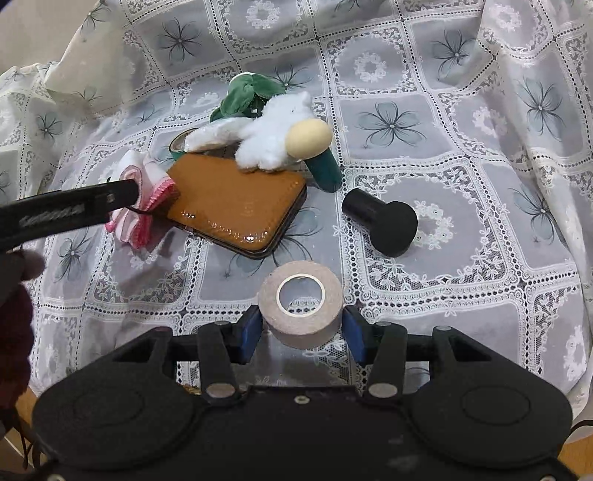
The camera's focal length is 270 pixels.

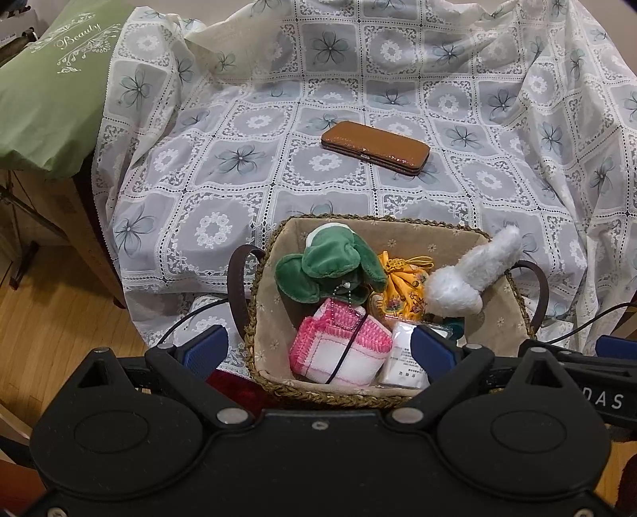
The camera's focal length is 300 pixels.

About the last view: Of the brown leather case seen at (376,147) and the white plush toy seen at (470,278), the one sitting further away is the brown leather case.
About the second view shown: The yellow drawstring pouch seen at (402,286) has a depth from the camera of 281mm.
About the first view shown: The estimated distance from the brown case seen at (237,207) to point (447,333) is 171mm.
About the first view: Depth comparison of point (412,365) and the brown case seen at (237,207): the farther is the brown case seen at (237,207).
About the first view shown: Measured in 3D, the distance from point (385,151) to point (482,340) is 186mm.
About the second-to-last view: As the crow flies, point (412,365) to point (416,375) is 6mm.
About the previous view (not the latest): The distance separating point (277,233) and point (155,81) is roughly 367mm.
